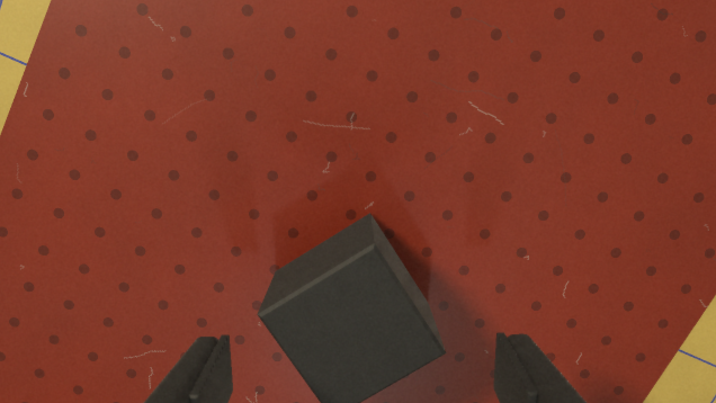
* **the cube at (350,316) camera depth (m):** 0.146
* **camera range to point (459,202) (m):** 0.178
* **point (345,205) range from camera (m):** 0.178
